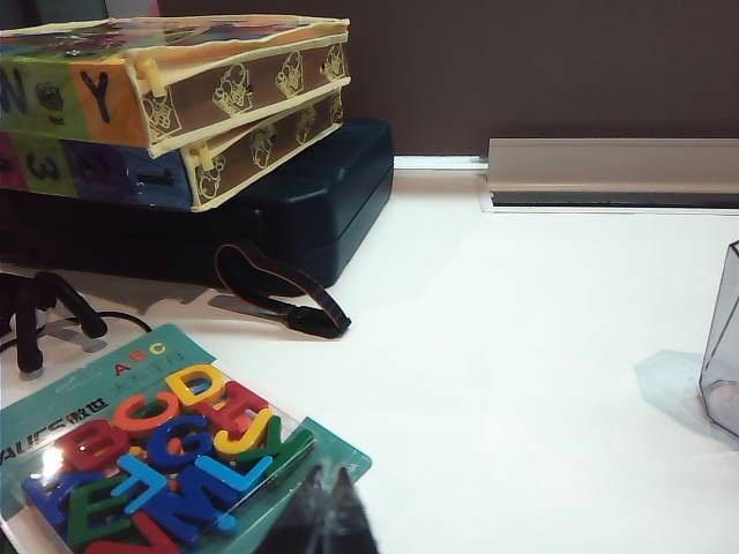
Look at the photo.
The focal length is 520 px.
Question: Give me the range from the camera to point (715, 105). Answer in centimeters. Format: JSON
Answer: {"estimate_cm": 64.9}

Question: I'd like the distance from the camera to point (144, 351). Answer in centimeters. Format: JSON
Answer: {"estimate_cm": 32.5}

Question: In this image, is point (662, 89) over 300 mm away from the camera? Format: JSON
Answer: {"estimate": true}

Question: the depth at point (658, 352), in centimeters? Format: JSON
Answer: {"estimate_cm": 36.9}

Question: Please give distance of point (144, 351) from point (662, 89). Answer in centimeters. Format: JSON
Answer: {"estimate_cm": 64.7}

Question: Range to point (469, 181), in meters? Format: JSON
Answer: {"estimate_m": 0.683}

